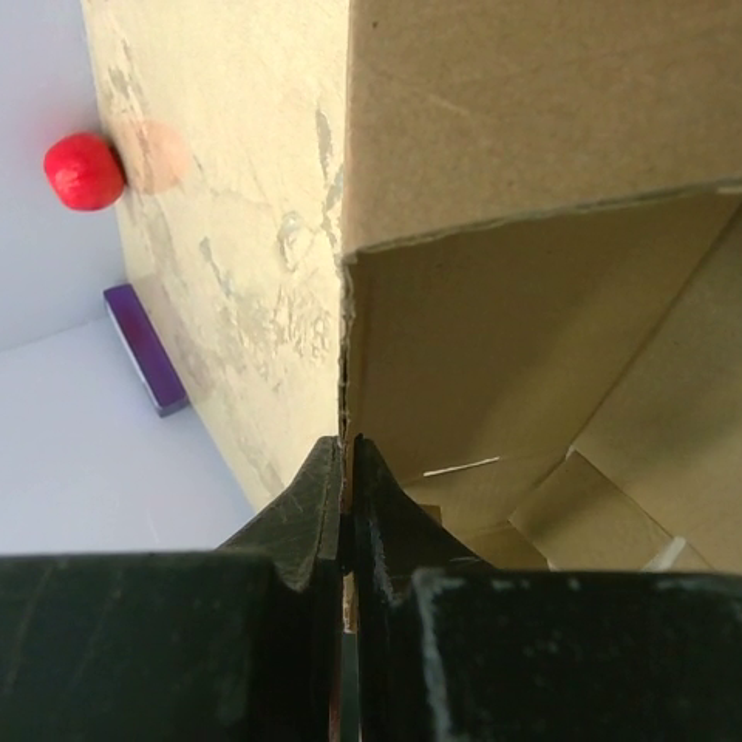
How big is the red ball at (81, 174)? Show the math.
True size ≈ 6.8 cm
Edge pixels: (54, 188), (115, 157)
Apparent size = √((115 − 54)² + (188 − 157)²) = 68 px
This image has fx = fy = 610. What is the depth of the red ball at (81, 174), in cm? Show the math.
Distance = focal length × true size / apparent size = 610 × 6.8 / 68 = 61.0 cm
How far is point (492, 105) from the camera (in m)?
0.084
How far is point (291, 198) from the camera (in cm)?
35.0
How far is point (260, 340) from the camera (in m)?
0.492
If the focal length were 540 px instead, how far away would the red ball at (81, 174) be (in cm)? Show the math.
Distance = focal length × true size / apparent size = 540 × 6.8 / 68 = 54.0 cm
